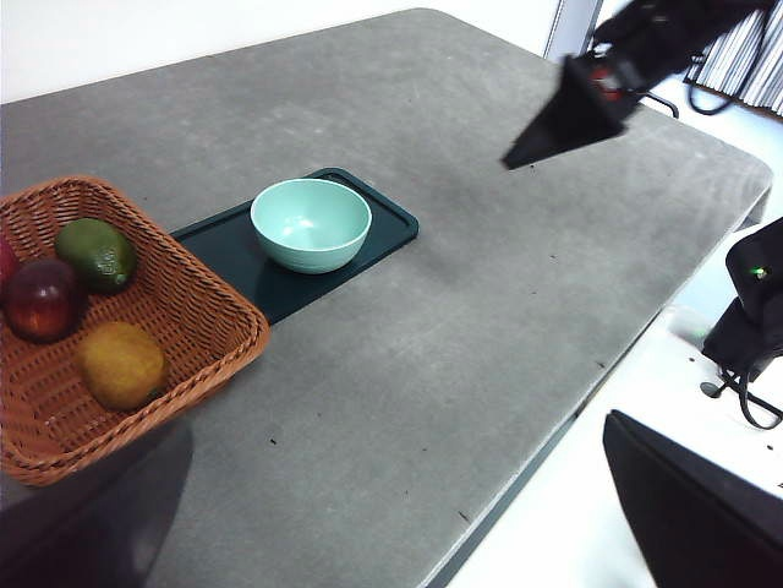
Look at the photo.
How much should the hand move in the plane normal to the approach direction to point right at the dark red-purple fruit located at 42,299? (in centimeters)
To center the dark red-purple fruit located at 42,299 on the tool axis, the gripper moves 28.2 cm to the left and 8.6 cm down.
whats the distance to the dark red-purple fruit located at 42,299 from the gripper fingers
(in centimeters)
42.3 cm.
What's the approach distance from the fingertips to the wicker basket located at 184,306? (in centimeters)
Roughly 35.1 cm ahead of the tips.
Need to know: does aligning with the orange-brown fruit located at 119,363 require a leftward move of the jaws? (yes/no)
Yes
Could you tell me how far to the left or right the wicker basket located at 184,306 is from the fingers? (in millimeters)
192 mm to the left or so.
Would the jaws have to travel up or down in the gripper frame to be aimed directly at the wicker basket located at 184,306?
In the gripper's own frame, the vertical direction toward the wicker basket located at 184,306 is down.
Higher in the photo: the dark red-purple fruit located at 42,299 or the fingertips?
The dark red-purple fruit located at 42,299 is higher in the photo.
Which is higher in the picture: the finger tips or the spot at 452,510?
The finger tips are higher in the picture.
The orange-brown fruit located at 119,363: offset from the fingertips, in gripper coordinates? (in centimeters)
Move the gripper 20.8 cm to the left, 12.0 cm down and 26.3 cm forward.
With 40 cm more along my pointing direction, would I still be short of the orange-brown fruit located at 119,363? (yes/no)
No
